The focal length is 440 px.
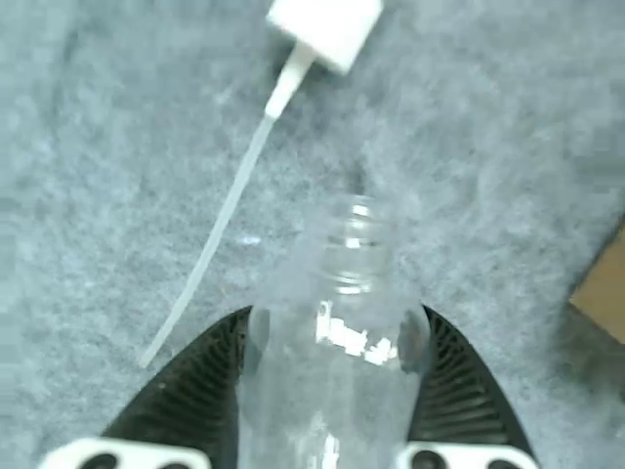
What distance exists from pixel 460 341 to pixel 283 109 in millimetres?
77

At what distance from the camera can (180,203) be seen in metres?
0.13

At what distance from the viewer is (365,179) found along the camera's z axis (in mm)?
129

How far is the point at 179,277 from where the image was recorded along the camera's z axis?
0.14 m

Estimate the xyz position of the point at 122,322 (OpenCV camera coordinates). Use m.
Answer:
(-0.064, 0.028, 0.142)

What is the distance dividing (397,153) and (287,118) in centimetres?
3.3

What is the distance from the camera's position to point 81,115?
12.2cm

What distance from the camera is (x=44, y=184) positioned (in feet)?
0.42

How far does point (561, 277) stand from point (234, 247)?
4.04 inches

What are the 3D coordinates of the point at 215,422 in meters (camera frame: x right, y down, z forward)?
(-0.021, 0.036, 0.085)

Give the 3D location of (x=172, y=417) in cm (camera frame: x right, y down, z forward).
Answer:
(-2.8, 3.4, 8.3)

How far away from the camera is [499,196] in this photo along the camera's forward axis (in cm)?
13.1

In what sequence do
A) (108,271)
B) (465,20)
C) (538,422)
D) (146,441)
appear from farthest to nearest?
(538,422)
(108,271)
(465,20)
(146,441)

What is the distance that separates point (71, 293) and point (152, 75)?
0.07m

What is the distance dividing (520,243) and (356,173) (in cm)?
5.5

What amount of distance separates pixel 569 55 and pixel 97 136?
131 millimetres

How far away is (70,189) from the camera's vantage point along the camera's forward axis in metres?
0.13

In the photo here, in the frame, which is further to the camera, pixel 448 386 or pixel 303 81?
pixel 303 81

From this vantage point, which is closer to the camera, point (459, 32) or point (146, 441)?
point (146, 441)

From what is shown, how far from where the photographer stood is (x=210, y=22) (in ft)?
0.38

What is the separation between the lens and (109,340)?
0.14m

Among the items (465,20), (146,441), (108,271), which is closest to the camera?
(146,441)

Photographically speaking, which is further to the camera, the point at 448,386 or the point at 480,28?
the point at 480,28
